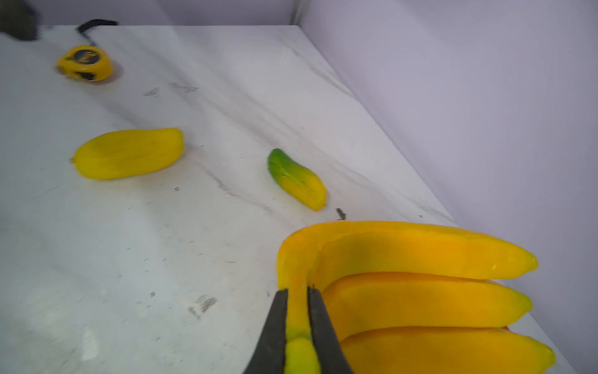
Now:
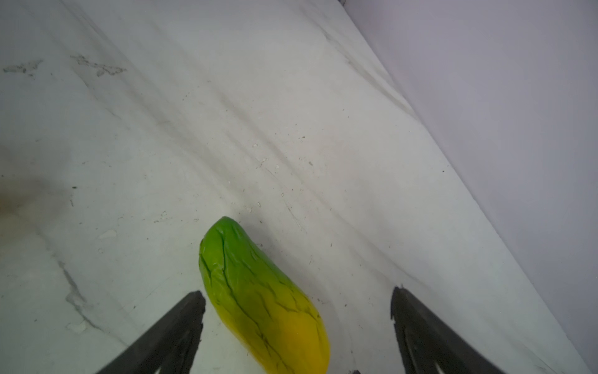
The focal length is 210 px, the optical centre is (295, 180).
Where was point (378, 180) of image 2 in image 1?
[338, 133]
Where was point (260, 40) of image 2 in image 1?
[259, 61]
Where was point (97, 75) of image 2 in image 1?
[186, 92]
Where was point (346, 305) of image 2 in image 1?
[330, 186]
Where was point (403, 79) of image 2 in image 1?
[345, 75]
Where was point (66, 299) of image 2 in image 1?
[218, 186]
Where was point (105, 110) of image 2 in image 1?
[198, 110]
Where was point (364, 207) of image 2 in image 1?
[332, 146]
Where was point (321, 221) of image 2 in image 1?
[312, 153]
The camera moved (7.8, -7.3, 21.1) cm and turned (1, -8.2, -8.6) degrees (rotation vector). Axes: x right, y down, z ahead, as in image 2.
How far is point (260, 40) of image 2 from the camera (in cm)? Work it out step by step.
In image 1: (259, 61)
Lens distortion: small, but non-square pixels can throw off triangulation
Depth by eye ~ 31.2 cm
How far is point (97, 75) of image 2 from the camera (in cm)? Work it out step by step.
In image 1: (186, 92)
Lens distortion: small, but non-square pixels can throw off triangulation
Depth by eye ~ 21.2 cm
